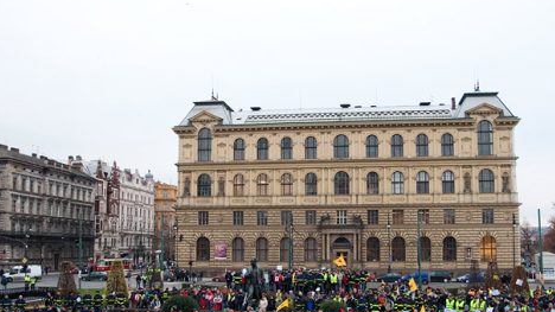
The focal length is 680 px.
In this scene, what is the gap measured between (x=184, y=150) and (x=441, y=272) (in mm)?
29795

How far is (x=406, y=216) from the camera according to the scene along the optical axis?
68.3 metres

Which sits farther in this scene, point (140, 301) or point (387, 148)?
point (387, 148)

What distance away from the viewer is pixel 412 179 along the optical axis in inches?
2720

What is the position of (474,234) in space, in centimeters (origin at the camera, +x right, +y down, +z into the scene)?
(1946, 771, 6676)

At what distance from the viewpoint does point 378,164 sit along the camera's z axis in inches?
2753

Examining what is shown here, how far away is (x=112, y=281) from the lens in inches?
1483

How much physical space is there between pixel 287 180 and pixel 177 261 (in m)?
14.4

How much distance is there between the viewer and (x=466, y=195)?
67.4 meters

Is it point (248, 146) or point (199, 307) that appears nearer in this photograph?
point (199, 307)

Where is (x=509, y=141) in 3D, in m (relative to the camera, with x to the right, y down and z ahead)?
(23.19, -1.42, 67.92)

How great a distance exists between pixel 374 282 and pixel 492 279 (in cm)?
1699

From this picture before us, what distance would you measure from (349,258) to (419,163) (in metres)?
12.0

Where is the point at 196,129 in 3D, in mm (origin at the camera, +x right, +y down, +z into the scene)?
(-8750, -2806, 73712)

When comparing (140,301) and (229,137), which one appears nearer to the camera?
(140,301)

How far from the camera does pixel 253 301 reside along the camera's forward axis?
114 feet

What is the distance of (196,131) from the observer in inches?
2907

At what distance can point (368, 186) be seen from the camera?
7001 cm

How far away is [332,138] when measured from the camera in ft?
233

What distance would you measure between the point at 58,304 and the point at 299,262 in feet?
126

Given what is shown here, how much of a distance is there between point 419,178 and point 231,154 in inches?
781
